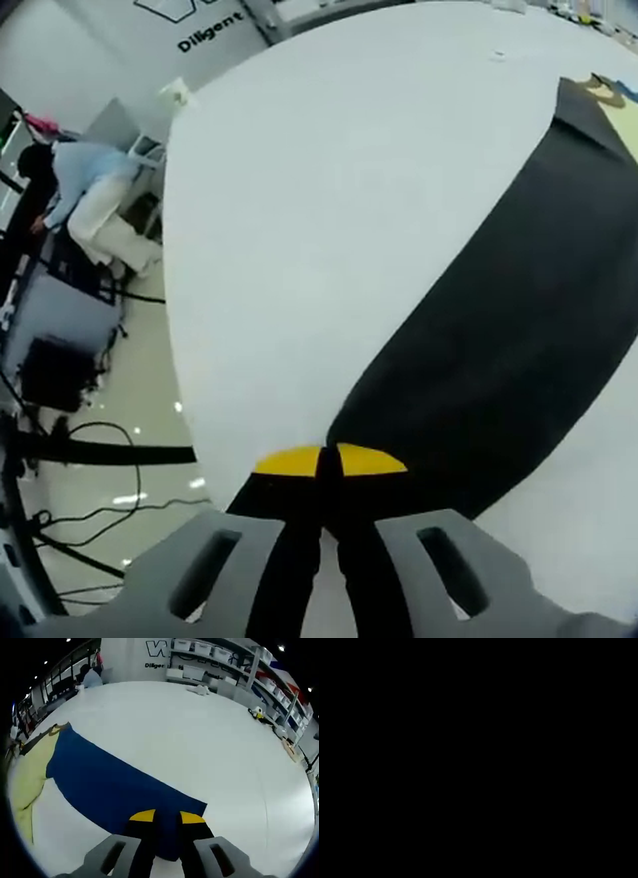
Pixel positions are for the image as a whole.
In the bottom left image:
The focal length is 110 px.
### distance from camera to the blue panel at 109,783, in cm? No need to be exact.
14 centimetres

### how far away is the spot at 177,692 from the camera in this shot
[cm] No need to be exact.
47 centimetres

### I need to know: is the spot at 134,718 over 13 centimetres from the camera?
yes

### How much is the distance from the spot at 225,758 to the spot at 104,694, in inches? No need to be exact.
24 inches

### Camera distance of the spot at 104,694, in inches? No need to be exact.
16 inches

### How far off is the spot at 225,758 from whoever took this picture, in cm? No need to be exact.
19 centimetres

